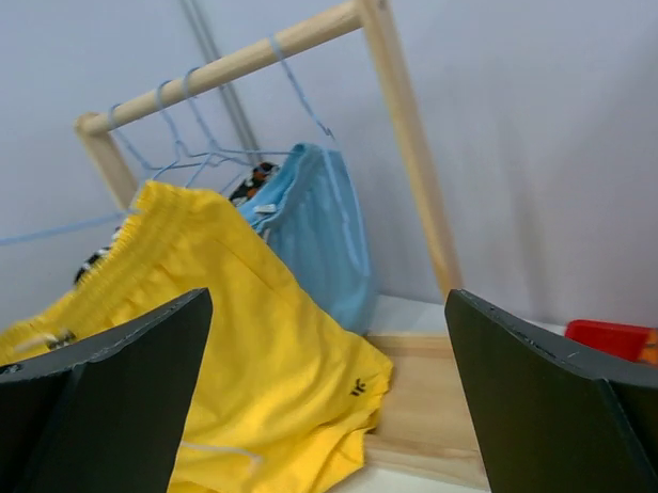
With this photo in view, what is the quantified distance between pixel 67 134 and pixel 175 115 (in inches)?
8.36

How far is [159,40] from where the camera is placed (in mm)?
833

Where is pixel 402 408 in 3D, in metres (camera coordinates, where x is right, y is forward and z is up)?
(0.113, 0.652, -0.249)

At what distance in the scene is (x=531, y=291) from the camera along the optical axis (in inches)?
29.57

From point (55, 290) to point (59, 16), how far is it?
1.602ft

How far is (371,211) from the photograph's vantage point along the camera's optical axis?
0.89m

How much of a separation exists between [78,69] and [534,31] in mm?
762

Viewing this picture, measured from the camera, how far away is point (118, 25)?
2.577 feet

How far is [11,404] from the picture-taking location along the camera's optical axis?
62 millimetres

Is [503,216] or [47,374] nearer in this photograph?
[47,374]

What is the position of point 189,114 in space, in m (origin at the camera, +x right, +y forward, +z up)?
(-0.306, 0.899, 0.293)

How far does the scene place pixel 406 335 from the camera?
758mm

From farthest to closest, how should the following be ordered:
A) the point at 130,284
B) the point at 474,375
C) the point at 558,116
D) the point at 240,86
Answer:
the point at 240,86
the point at 558,116
the point at 130,284
the point at 474,375

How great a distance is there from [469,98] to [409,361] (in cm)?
44.3

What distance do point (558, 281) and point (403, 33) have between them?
0.48 m

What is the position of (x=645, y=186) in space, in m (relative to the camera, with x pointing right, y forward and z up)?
(0.415, 0.536, 0.078)

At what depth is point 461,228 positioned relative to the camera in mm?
772

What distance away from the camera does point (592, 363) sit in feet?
0.26

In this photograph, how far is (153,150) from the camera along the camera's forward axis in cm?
86.2

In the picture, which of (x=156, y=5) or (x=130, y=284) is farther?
(x=156, y=5)

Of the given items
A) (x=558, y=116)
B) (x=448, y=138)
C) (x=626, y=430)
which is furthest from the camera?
(x=448, y=138)

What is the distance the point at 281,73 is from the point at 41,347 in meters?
0.63

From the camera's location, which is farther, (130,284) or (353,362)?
(353,362)
